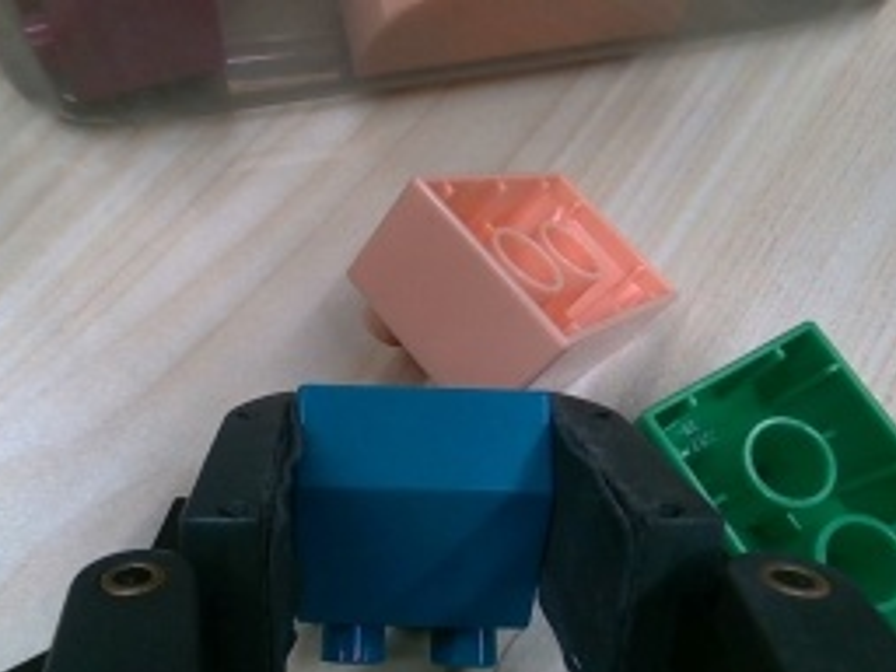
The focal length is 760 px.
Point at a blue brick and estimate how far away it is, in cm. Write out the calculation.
Position in the image: (418, 516)
Endpoints: (419, 626), (427, 388)
Apparent size = √((427 − 419)² + (626 − 388)²) = 238 px
Actual size ≈ 2.8 cm
Distance = focal length × actual size ÷ apparent size = 760 × 2.8 ÷ 238 = 8.9 cm
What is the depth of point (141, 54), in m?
0.128
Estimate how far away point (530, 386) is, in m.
0.091
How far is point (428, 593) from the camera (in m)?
0.088
